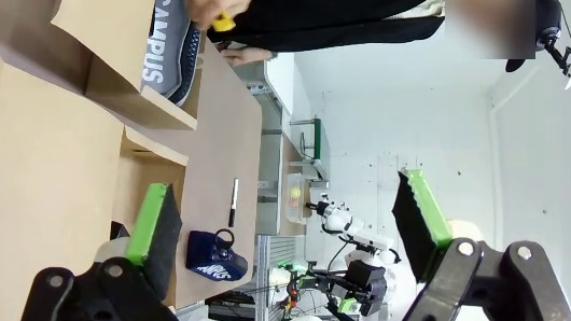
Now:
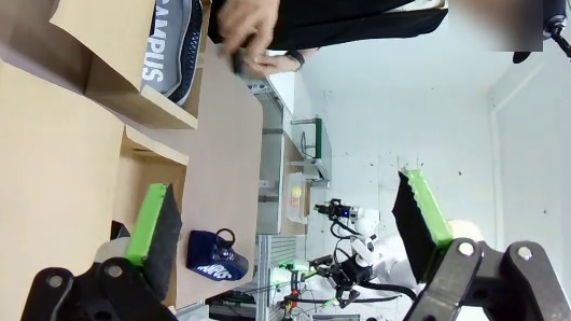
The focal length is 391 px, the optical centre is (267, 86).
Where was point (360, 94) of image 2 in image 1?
[359, 94]
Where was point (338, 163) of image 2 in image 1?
[337, 163]
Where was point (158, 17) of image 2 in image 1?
[158, 19]
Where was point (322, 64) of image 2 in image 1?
[321, 65]
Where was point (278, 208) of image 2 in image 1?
[277, 208]
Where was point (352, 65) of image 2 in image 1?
[351, 65]
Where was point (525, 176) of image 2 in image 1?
[524, 176]
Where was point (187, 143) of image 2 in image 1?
[187, 144]
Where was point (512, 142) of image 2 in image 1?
[511, 142]
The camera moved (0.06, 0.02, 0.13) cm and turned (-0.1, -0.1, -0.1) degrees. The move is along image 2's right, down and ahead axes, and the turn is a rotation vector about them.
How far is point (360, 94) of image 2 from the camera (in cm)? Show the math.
In image 1: (359, 94)
Lens distortion: small
Corrected for the turn = (359, 94) rotated by (0.1, 0.1, 0.1) degrees = (360, 93)
Parallax in y = 93 - 94 = -1 px, too small to triangulate
Depth ≈ 393.3 cm
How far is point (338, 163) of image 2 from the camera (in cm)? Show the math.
In image 1: (337, 163)
Lens distortion: small
Corrected for the turn = (337, 163) rotated by (0.1, 0.1, 0.1) degrees = (338, 162)
Parallax in y = 162 - 163 = -1 px, too small to triangulate
Depth ≈ 371.8 cm
